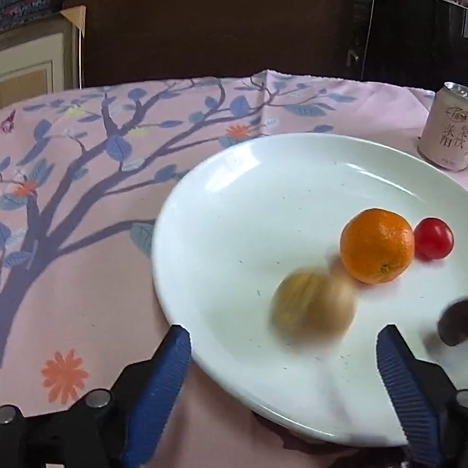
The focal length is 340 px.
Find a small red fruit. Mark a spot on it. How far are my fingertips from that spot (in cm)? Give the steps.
Where the fingertips would meet: at (281, 335), depth ≈ 13.1 cm
Small red fruit: at (434, 239), depth ≈ 22.7 cm
Forward = object depth - fingertip depth = 22.7 - 13.1 = 9.6 cm
Right of the fingertips ≈ 10.8 cm
Down from the fingertips ≈ -3.9 cm
Straight-line distance = sqrt(forward^2 + right^2 + down^2) = sqrt(9.6^2 + 10.8^2 + (-3.9)^2) = 15.0 cm
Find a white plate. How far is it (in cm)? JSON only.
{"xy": [264, 209], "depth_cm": 25.5}
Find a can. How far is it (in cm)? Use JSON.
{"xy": [456, 121], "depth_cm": 31.4}
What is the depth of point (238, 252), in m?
0.224
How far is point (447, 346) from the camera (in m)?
0.189
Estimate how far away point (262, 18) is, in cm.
84.9
